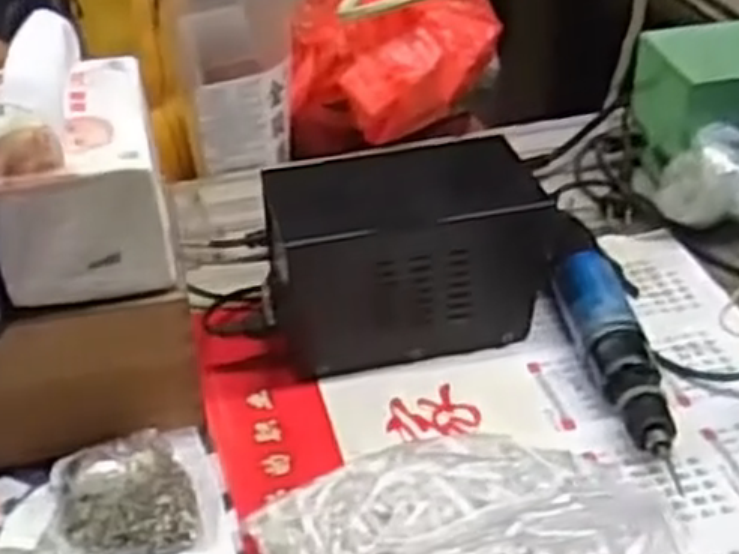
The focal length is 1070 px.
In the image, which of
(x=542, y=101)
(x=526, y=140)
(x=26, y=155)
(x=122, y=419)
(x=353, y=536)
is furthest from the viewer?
(x=542, y=101)

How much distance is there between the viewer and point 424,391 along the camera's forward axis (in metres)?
0.651

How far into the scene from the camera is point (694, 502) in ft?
1.876

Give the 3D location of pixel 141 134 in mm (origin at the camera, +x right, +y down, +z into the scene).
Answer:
(-118, -74, 548)

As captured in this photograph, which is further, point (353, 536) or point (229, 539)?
point (229, 539)

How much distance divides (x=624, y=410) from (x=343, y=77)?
410 millimetres

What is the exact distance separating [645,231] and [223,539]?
0.401m

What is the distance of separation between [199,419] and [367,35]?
413mm

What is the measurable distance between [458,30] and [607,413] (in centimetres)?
40.2

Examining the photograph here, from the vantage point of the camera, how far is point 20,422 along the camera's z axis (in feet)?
1.943

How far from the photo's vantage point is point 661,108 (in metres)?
0.814

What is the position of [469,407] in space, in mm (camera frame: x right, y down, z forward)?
(59, 77, 638)

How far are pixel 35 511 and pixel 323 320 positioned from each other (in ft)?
0.686

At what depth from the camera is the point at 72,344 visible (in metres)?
0.571

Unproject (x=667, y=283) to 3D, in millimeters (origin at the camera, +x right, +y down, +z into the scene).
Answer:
(202, 4, 734)

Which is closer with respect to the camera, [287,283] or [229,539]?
[229,539]

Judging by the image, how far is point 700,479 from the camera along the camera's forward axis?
58.5 centimetres

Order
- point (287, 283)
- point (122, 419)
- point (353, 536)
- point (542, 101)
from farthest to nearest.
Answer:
point (542, 101), point (287, 283), point (122, 419), point (353, 536)

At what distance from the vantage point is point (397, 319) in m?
0.656

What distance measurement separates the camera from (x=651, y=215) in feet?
2.593

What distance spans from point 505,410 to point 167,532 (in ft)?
0.692

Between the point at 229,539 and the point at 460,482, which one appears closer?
the point at 460,482

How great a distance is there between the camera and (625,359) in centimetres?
61.7
